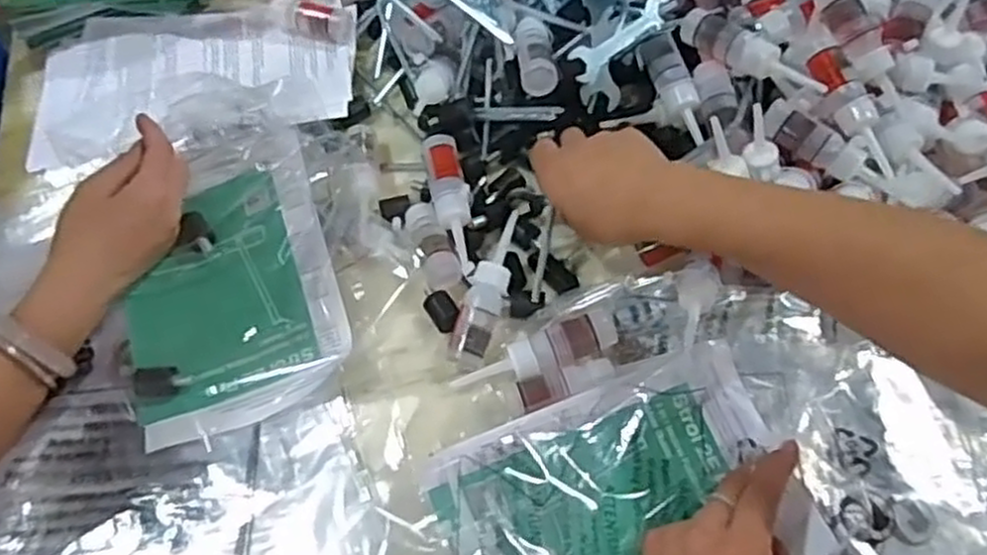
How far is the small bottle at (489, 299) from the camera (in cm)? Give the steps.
Endpoints: (514, 209), (474, 369)
Physical size ≈ 11.2 cm
Apparent size = sqrt((514 - 474)^2 + (369 - 209)^2) = 165 px
Focal length ≈ 790 px
Depth = focal length * physical size / apparent size = 790 * 11.2 / 165 = 53.6 cm
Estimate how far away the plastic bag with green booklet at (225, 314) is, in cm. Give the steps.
Endpoints: (194, 159), (266, 419)
Physical size ≈ 18.7 cm
Apparent size = sqrt((266 - 194)^2 + (419 - 159)^2) = 270 px
Depth = focal length * physical size / apparent size = 790 * 18.7 / 270 = 54.7 cm
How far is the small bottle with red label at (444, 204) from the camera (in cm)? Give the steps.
Endpoints: (437, 134), (465, 275)
Physical size ≈ 10.2 cm
Apparent size = sqrt((465 - 437)^2 + (275 - 134)^2) = 144 px
Depth = focal length * physical size / apparent size = 790 * 10.2 / 144 = 56.0 cm
